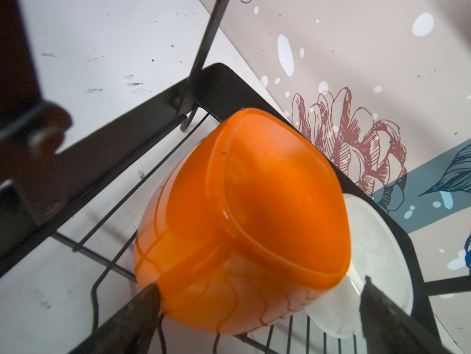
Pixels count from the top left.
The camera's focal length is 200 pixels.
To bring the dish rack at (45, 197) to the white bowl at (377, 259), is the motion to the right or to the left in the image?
right

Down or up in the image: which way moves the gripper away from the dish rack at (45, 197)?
down

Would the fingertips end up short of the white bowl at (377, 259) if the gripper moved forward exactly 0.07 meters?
Nope.

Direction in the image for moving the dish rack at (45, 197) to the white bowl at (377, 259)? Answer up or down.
down

